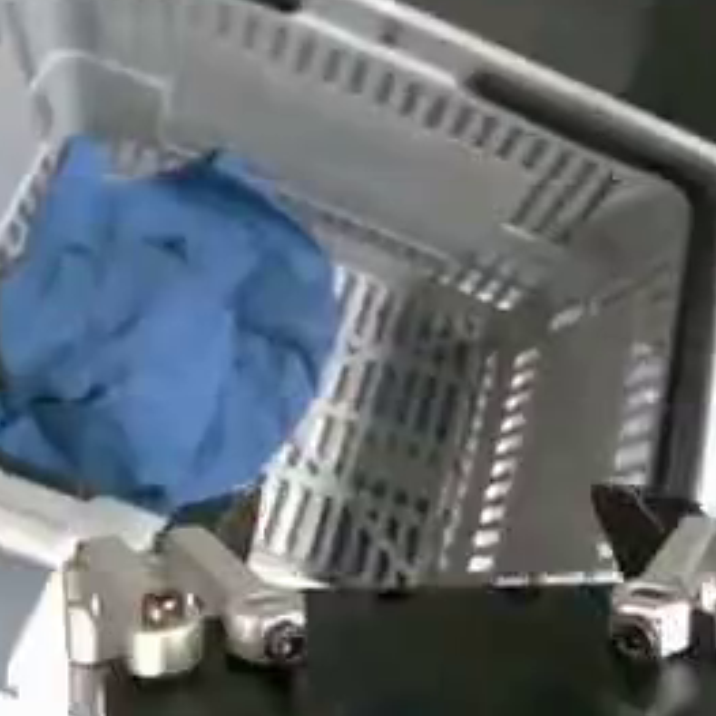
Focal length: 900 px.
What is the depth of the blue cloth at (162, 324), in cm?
53.8
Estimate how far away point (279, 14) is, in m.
0.477
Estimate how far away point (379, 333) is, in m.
0.641
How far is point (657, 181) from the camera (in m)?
0.490
